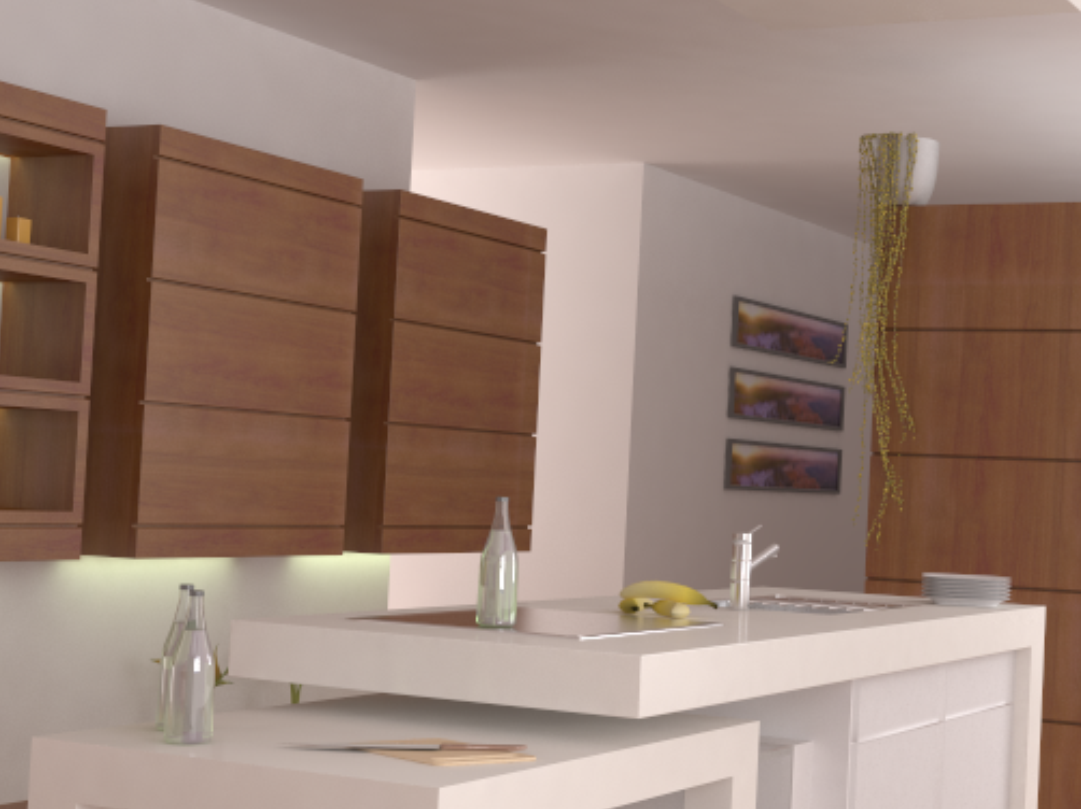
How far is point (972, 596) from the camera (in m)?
4.863
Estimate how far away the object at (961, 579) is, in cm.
487.4
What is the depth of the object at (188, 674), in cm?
289.6
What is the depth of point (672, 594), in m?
3.916
